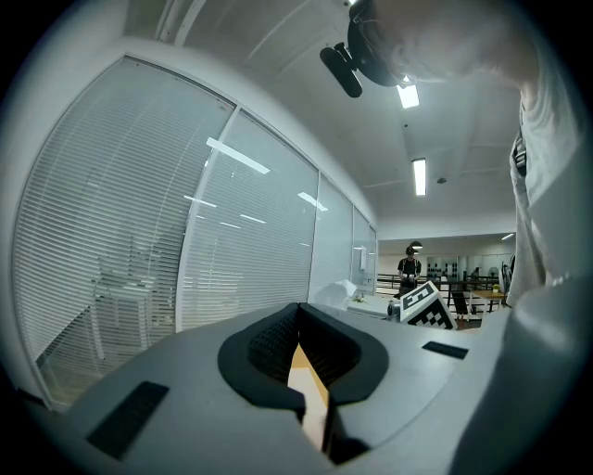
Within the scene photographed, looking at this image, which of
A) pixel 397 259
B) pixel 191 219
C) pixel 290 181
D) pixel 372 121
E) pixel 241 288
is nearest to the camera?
pixel 191 219

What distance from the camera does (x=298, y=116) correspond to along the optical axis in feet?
4.73

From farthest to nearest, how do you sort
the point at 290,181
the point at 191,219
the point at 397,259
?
the point at 397,259, the point at 290,181, the point at 191,219

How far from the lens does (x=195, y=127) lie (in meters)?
0.67

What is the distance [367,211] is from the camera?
3069 millimetres

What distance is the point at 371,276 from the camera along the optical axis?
316.0 centimetres

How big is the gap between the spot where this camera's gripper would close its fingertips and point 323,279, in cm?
167.1

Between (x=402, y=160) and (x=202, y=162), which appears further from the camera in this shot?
(x=402, y=160)

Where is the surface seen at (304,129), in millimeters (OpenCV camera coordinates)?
(78, -1358, 1508)

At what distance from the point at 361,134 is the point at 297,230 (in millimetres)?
2196

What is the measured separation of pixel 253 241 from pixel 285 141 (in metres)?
1.04

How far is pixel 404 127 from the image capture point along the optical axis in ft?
5.50

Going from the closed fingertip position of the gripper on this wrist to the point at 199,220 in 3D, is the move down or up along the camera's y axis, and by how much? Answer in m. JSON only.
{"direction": "up", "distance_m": 0.155}

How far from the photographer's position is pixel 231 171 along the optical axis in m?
0.89

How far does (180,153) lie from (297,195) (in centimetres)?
104.8

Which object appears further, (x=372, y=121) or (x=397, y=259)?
(x=397, y=259)

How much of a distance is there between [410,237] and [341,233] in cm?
275.3

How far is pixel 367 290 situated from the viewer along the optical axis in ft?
9.76

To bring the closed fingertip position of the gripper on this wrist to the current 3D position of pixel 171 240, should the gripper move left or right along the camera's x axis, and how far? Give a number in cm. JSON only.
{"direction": "left", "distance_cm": 70.2}

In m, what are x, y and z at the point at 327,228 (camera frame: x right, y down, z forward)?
(0.378, -0.108, 1.774)

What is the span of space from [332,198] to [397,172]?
2187 millimetres

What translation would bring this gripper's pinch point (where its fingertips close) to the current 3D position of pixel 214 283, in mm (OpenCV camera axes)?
(-537, 240, 676)

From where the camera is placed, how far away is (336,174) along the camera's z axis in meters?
2.04

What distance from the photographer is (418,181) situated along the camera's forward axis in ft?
6.59

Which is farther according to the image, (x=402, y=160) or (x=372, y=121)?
(x=402, y=160)

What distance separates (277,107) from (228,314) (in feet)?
6.57

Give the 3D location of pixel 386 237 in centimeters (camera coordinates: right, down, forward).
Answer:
(255.9, -0.1, 365.0)
